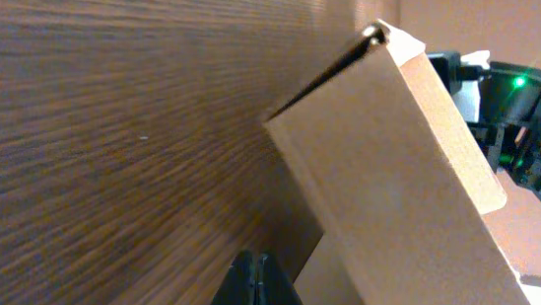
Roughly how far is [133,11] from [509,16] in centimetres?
88.3

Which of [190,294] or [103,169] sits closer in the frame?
[103,169]

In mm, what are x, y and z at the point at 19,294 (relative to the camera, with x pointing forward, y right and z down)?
(70, -57, 32)

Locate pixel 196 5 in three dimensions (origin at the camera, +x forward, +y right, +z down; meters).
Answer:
(0.122, -0.029, -0.057)

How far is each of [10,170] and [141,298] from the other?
0.056 meters

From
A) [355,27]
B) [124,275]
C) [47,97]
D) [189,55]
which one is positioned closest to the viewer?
[47,97]

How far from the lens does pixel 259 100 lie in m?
0.167

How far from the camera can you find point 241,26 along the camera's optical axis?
0.151 metres

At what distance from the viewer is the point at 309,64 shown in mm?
234

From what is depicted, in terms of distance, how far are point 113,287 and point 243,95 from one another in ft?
0.320

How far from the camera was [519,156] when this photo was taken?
341 mm

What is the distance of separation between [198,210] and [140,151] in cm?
3.7

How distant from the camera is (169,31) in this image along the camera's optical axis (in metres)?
0.110

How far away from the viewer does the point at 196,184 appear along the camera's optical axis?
12.4 centimetres

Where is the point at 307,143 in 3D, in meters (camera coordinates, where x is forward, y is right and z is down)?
(0.085, 0.010, -0.002)

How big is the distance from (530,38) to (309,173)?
875mm

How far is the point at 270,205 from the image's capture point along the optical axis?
0.182m

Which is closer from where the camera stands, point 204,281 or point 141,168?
point 141,168

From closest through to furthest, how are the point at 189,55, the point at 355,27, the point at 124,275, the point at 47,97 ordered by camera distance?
the point at 47,97
the point at 124,275
the point at 189,55
the point at 355,27

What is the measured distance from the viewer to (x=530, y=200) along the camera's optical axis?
31.39 inches

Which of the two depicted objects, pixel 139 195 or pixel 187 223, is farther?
pixel 187 223

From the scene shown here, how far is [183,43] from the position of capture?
0.382ft

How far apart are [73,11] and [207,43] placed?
0.056m
